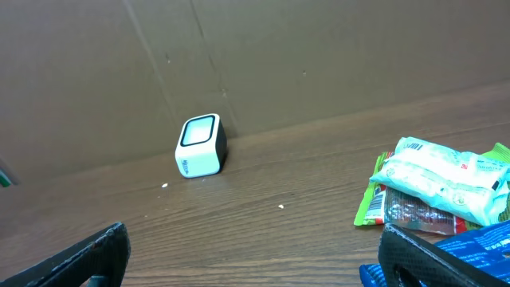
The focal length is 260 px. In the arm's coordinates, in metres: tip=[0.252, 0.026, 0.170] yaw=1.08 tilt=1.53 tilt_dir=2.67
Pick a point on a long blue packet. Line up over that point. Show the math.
Long blue packet: at (479, 246)
Spot straight below the gripper: below the picture
Error right in the picture ≈ 0.142 m
Error up in the picture ≈ 0.072 m
Picture right, in the arm's axes = (cos(yaw), sin(yaw)) = (cos(1.08), sin(1.08)) = (0.471, 0.882)
Picture up, in the arm's axes = (-sin(yaw), cos(yaw)) = (-0.882, 0.471)
Move = error right × picture right + error up × picture up = 0.142 × (0.471, 0.882) + 0.072 × (-0.882, 0.471) = (0.003, 0.159) m
Goal = tip + move = (0.252, 0.026) + (0.003, 0.159) = (0.255, 0.185) m
Distance to move = √(0.003² + 0.159²) = 0.159 m
Lined up already (within 0.02 m)? 0.159 ≥ 0.02, so no
